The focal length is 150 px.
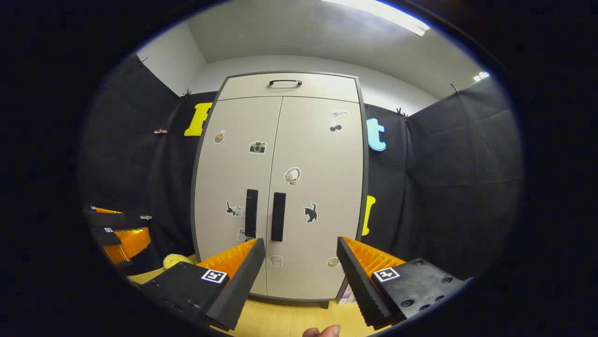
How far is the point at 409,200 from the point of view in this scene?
80.0cm

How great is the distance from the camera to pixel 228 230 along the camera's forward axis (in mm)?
386

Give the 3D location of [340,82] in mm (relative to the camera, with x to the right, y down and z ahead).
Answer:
(148, -370, 436)

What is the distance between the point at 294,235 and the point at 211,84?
1.673 m

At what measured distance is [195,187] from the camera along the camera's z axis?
15.96 inches

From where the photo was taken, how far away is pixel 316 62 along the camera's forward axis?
1.192 m

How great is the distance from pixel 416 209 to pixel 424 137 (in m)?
0.538

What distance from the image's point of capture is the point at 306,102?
1.394ft

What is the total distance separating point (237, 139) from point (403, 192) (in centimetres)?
109.0

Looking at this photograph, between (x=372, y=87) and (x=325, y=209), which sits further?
(x=372, y=87)

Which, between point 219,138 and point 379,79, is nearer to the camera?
point 219,138

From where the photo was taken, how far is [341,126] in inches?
16.02

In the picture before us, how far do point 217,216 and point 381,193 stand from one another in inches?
42.56

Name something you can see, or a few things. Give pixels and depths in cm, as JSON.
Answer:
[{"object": "cabinet", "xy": [280, 187], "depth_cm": 38.7}]

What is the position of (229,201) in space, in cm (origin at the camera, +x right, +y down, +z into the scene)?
(-20.3, 9.3, 38.8)

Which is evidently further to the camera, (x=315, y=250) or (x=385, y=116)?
(x=385, y=116)

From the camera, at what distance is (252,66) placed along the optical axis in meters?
1.140
